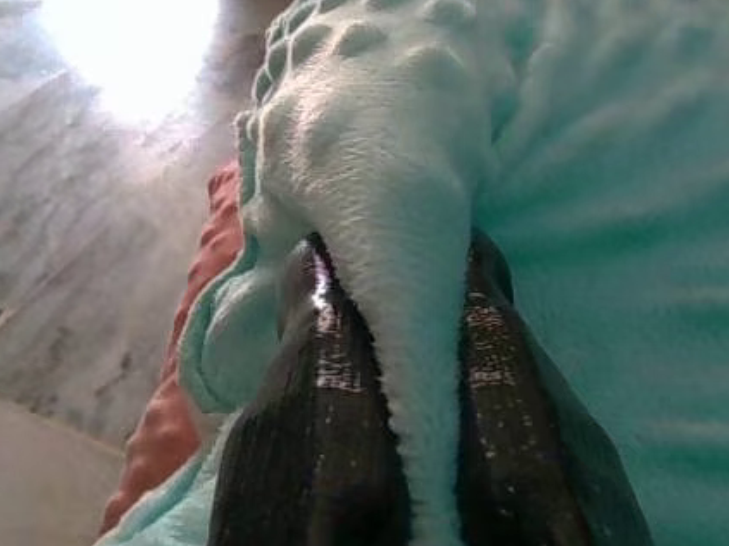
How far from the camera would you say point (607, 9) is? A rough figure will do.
146 mm or so.

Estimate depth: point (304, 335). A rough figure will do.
Roughly 70 mm.

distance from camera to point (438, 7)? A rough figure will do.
Depth: 122 mm.

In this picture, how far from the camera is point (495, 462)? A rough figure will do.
Point (495, 462) sits about 62 mm away.

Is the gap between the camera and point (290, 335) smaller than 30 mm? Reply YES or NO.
NO

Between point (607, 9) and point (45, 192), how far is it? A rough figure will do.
Somewhere around 960 mm.

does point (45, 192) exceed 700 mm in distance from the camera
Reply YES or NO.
YES

